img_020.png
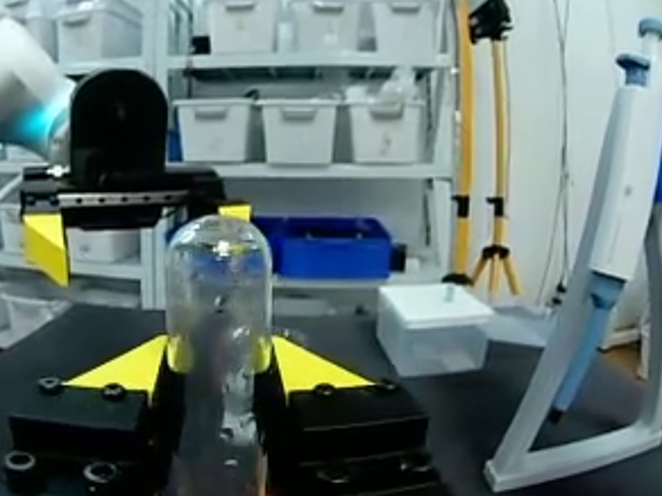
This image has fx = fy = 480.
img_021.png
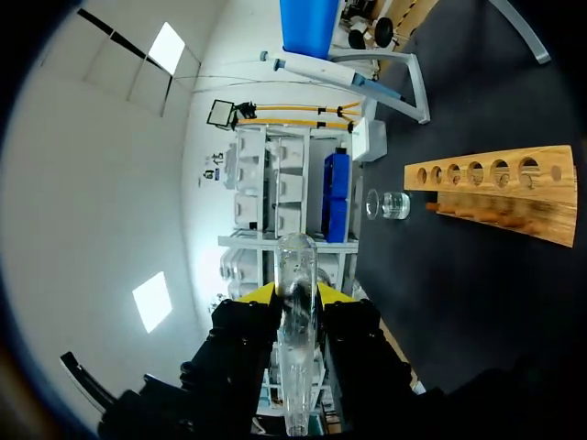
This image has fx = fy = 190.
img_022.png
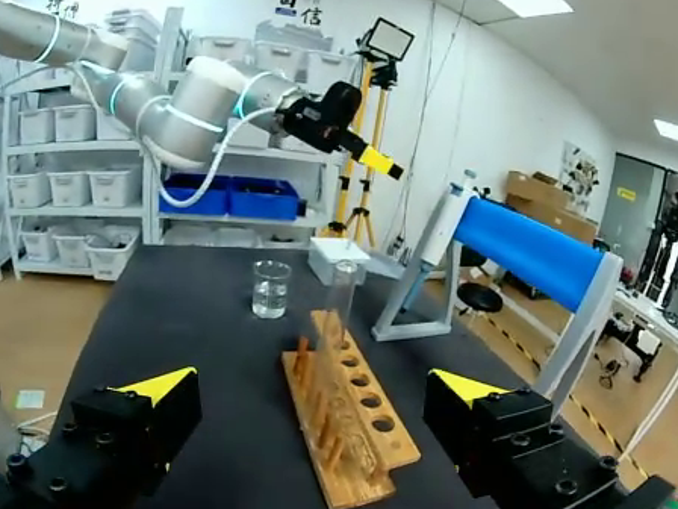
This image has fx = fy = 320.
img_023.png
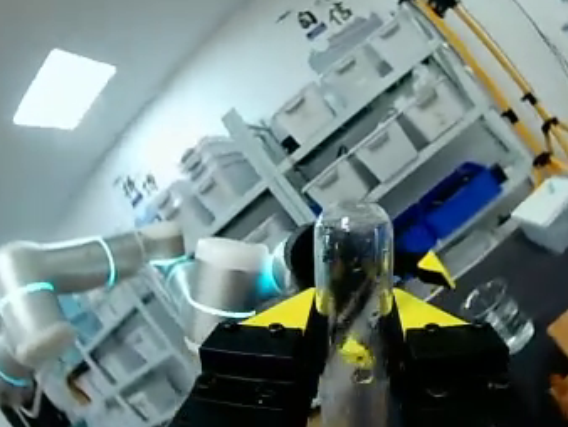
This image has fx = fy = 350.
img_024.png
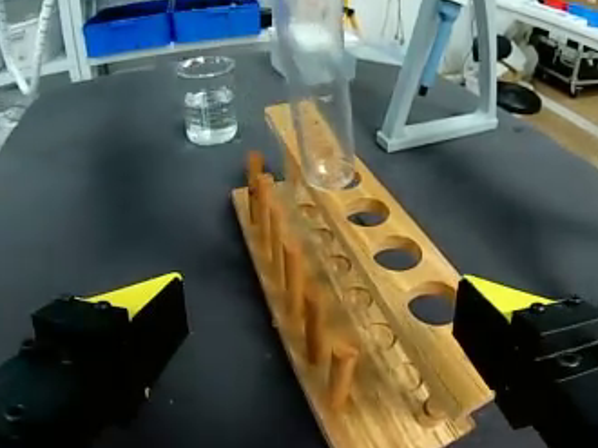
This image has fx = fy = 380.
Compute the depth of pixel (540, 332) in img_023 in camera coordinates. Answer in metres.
I'd estimate 0.33 m.

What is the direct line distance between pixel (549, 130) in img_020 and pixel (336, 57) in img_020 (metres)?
I get 1.33 m.

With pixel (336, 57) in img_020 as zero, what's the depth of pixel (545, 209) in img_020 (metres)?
Roughly 0.71 m farther from the camera.

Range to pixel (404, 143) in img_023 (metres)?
That's 1.63 m.

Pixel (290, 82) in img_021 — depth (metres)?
Approximately 2.14 m.

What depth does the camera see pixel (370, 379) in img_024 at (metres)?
0.19 m or so.

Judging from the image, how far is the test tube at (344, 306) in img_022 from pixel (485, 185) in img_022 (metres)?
Somewhere around 3.30 m.

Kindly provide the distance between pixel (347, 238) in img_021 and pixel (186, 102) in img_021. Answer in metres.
They're about 2.80 m apart.

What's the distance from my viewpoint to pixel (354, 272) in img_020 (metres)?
1.77 m or so.

